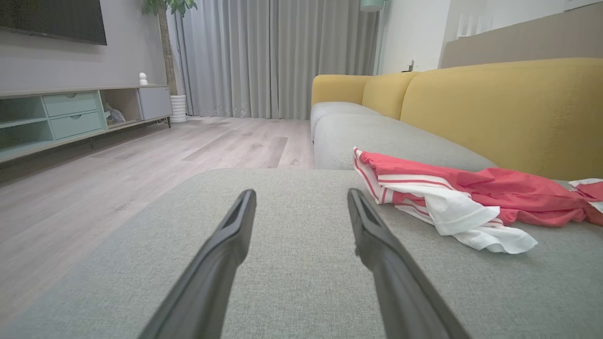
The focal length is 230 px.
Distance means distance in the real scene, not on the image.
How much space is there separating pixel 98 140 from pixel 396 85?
9.197 ft

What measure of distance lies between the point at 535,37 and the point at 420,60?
117.0cm

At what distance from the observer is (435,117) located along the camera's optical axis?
120.3 centimetres

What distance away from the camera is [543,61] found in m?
0.681

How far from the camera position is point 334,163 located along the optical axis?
29.90 inches

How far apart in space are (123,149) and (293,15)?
2901mm

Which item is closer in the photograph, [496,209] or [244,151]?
[496,209]

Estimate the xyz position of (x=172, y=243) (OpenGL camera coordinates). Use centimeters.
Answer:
(-15.9, -7.9, -28.3)

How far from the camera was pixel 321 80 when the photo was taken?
9.237ft

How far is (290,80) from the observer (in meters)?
3.630

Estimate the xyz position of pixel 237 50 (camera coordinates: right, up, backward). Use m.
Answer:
(-0.959, 1.969, -3.472)

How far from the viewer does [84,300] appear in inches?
8.32

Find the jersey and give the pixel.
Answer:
(471,193)

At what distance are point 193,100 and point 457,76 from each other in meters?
3.734

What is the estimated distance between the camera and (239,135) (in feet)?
8.427

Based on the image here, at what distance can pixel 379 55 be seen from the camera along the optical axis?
3266 millimetres

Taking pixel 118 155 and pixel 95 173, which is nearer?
pixel 95 173

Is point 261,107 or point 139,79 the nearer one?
point 139,79
